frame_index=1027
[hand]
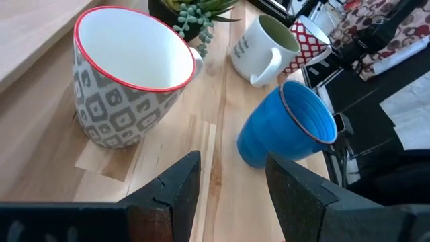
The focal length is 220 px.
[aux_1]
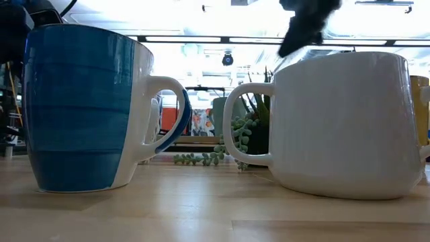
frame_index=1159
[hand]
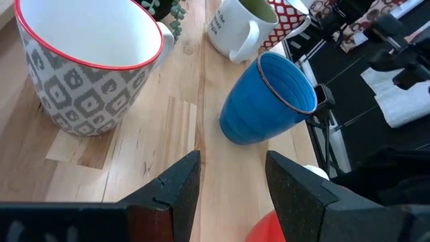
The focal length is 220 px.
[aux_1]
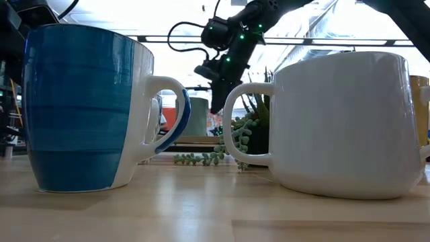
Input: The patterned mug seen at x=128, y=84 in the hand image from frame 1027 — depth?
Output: About 132 millimeters from the camera.
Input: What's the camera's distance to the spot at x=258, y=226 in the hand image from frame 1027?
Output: Approximately 251 millimeters.
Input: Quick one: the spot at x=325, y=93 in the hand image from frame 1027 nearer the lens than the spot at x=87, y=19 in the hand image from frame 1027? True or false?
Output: false
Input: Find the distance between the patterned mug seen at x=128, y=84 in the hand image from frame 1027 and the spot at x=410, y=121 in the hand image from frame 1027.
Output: Approximately 2245 millimeters.
